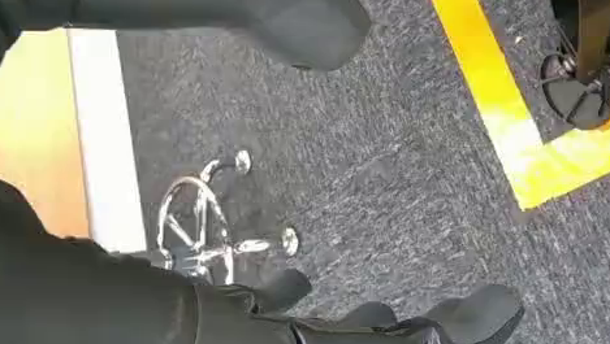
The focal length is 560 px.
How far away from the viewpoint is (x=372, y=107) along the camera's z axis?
2.732 feet

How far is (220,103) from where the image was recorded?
1161 mm

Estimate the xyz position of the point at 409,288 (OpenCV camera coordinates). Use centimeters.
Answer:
(14.6, 16.2, 77.2)

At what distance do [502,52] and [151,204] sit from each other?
979 mm

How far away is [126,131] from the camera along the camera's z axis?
59.44 inches

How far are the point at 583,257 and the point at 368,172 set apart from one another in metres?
0.341

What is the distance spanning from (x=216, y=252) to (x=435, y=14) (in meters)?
0.647

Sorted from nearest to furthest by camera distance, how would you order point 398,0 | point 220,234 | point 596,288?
point 596,288 < point 398,0 < point 220,234

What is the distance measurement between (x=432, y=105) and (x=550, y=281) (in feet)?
0.901

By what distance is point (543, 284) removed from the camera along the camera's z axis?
61.4 centimetres

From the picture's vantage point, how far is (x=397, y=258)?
790mm

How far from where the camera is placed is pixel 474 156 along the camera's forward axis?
69.2 centimetres

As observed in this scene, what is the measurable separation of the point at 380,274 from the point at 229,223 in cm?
40.3

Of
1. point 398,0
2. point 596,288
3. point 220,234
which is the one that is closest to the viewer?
point 596,288

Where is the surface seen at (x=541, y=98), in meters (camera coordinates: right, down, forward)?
(0.274, -0.086, 0.622)

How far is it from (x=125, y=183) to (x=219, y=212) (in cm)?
43.1

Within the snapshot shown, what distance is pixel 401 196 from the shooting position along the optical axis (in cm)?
78.5

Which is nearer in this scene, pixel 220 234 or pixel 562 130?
pixel 562 130

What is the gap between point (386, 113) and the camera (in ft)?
2.660

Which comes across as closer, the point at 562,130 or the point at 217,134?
the point at 562,130

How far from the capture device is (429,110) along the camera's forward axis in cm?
74.8

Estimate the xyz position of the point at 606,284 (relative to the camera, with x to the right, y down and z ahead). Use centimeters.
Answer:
(31.6, 11.9, 55.8)

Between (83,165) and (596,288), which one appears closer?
(596,288)
